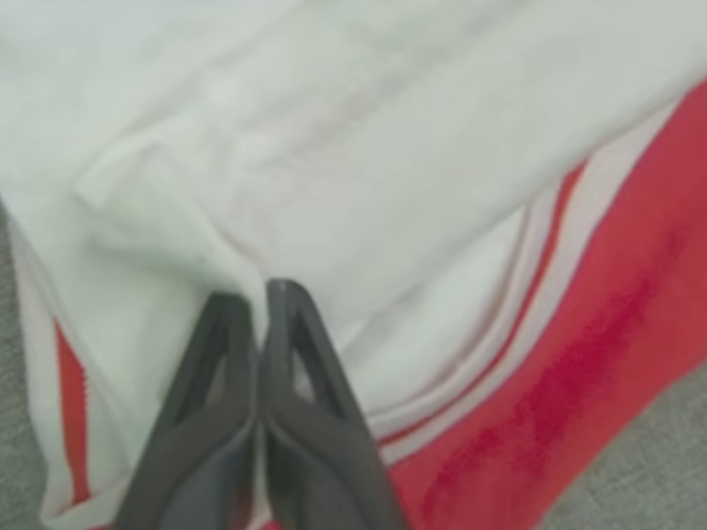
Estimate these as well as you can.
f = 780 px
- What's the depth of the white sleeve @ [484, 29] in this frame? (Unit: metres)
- Maybe 0.117 metres.
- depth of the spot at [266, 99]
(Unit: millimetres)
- 109 millimetres, roughly.
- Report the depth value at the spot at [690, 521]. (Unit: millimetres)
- About 149 millimetres from the camera.
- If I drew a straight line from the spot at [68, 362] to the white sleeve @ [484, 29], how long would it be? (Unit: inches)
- ~3.1 inches
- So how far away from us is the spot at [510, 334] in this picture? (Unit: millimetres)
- About 127 millimetres from the camera.
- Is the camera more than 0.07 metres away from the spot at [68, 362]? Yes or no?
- Yes
